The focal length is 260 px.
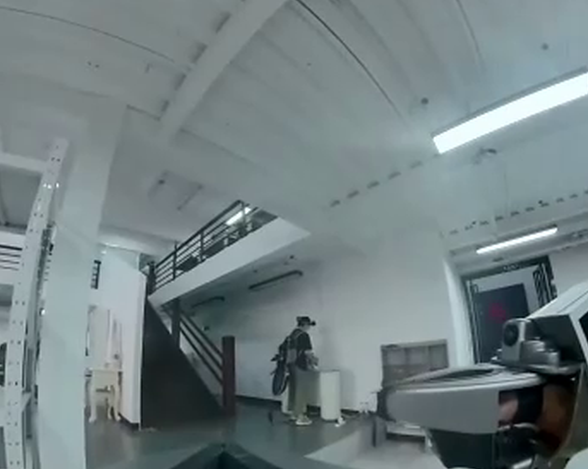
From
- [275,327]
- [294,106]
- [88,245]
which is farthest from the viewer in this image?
[275,327]

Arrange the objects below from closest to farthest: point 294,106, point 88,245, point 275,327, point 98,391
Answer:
point 88,245
point 294,106
point 98,391
point 275,327

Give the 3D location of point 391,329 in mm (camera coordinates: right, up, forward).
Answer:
(1387, -1233, 3408)

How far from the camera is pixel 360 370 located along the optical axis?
3.408m

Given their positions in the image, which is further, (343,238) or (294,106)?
(343,238)

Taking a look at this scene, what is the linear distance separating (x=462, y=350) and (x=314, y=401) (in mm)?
2256

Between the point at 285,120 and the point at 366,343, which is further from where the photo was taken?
the point at 366,343

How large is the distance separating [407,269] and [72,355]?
12.508ft

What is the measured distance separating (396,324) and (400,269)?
0.763 meters

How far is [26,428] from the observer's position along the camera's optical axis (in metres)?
0.540

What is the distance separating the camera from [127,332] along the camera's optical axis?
108.76 inches

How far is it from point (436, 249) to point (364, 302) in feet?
4.063

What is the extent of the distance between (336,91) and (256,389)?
4.747 m

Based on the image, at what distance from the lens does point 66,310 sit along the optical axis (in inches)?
33.48

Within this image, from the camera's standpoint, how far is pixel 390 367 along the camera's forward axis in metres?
3.173

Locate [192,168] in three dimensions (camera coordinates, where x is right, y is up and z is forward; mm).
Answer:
(-767, 549, 1979)

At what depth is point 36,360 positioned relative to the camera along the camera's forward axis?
0.701 meters

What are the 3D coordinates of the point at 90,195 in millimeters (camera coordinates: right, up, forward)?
(-1080, 279, 1172)

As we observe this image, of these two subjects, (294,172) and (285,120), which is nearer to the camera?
(285,120)

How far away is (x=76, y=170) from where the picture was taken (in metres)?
1.156

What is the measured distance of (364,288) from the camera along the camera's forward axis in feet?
12.733

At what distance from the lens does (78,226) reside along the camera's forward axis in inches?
41.62

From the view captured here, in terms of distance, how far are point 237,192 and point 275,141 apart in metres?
0.536
